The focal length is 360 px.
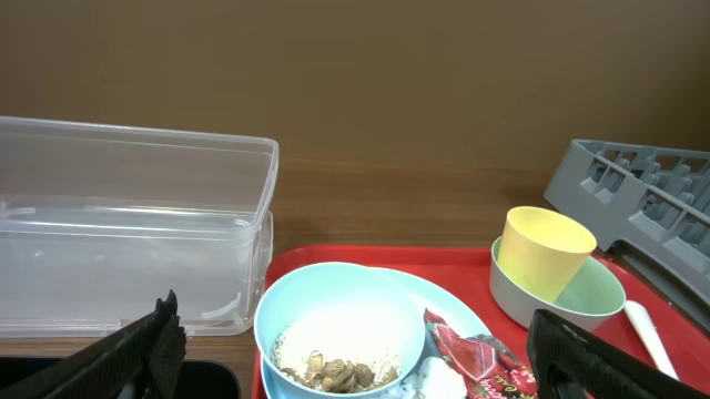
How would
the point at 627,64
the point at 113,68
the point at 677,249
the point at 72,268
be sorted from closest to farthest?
the point at 72,268
the point at 677,249
the point at 113,68
the point at 627,64

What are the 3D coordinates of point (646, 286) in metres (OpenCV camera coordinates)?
(0.318, 0.094, 0.389)

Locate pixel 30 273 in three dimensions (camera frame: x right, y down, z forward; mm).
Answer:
(-230, 51, 252)

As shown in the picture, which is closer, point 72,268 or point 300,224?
point 72,268

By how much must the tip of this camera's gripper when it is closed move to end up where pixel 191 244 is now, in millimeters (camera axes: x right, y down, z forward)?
(-110, -4, 147)

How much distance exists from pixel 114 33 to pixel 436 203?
505mm

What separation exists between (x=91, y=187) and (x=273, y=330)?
28.5cm

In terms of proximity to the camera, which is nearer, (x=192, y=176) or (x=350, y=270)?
(x=350, y=270)

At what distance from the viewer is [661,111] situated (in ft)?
2.227

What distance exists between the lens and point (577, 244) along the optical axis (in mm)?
326

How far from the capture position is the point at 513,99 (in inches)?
24.42

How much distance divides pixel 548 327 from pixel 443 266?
12.75 inches

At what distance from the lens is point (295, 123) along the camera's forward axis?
1.925 ft

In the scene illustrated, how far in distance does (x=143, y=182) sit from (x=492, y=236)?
0.429m

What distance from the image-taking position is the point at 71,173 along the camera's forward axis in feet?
1.277

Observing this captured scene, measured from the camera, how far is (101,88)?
0.516 m

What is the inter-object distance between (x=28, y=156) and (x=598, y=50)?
0.812 metres

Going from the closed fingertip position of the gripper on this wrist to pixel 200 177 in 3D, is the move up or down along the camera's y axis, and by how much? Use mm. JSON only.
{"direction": "up", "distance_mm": 59}

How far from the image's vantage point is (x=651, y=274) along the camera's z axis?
1.376 feet

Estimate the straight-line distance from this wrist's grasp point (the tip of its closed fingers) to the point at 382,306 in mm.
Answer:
224

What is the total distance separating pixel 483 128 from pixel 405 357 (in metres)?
0.486

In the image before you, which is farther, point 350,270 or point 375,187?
point 375,187

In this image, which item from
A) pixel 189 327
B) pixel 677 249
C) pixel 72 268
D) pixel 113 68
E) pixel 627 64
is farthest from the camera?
pixel 627 64

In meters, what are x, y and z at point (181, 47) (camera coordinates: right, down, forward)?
(-0.246, -0.217, 0.505)

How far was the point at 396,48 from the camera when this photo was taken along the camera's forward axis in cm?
55.0

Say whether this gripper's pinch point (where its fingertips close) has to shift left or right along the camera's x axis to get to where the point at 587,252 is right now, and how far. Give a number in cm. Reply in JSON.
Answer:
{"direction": "right", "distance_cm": 19.7}

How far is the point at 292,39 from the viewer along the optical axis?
0.522 metres
